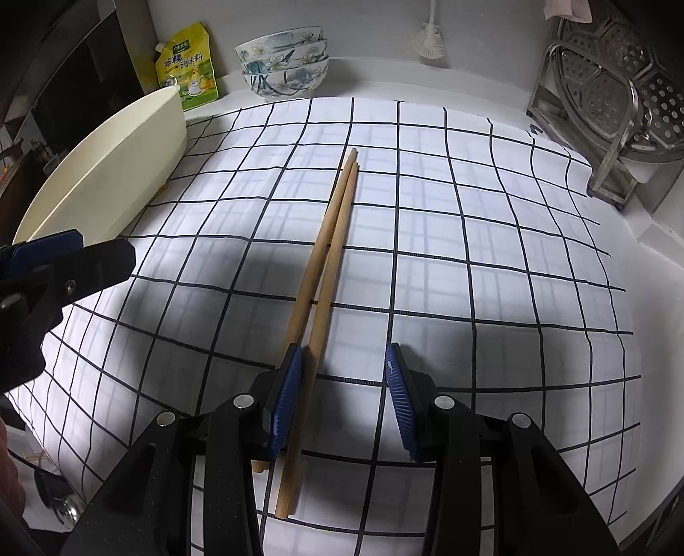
Of the surface at (361, 88) and the surface at (492, 231), the more distant from the viewpoint is the surface at (361, 88).
Of the surface at (374, 86) and the surface at (151, 243), the more distant from the viewpoint is the surface at (374, 86).
Of the surface at (510, 162) and the surface at (555, 274), the more distant from the viewpoint is the surface at (510, 162).
The depth of the surface at (408, 276) is 0.15 meters.
